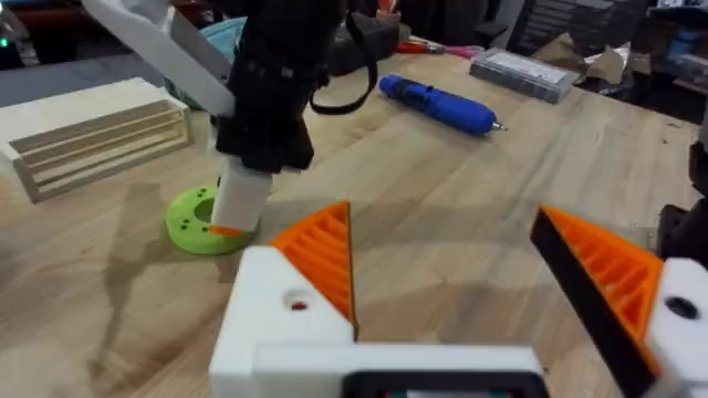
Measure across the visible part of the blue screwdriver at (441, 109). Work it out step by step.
True size ≈ 4.5 cm
Edge pixels: (437, 119), (448, 93)
Size in the image = √((448 - 437)² + (119 - 93)²) = 28 px
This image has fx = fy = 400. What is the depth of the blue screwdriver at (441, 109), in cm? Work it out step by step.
Depth = focal length · true size / size in the image = 400 · 4.5 / 28 = 64.3 cm
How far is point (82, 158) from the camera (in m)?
0.437
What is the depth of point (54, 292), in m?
0.323
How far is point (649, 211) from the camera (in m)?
0.518
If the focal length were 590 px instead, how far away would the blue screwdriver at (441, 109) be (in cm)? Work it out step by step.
Depth = focal length · true size / size in the image = 590 · 4.5 / 28 = 94.8 cm
